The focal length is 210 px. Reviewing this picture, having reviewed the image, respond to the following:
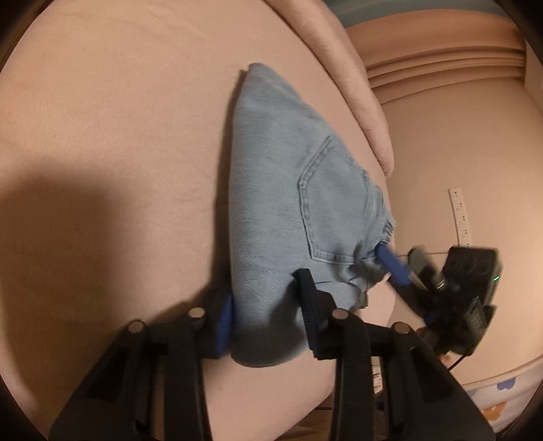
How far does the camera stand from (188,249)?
96 millimetres

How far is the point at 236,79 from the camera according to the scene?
14.7 centimetres

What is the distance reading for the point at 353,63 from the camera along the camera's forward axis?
0.434 metres

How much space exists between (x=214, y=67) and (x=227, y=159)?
0.085 metres

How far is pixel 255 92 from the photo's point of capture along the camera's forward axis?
0.141 meters

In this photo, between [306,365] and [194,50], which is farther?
[306,365]

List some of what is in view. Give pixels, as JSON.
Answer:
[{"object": "pink bed", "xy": [102, 136]}]

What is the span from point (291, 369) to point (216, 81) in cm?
23.7

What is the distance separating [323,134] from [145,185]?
0.476ft

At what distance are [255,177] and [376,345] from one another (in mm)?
104

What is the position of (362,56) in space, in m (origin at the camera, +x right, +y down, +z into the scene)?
(0.609, -1.122, 0.988)

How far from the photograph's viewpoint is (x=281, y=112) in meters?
0.144

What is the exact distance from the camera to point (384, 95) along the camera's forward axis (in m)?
1.251

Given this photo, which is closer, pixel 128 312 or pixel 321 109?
pixel 128 312

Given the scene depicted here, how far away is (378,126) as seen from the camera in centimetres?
63.4

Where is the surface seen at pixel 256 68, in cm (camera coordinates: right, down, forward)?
(-1.5, -13.9, 15.2)

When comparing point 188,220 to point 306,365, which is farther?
point 306,365

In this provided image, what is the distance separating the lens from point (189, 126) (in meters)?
0.106
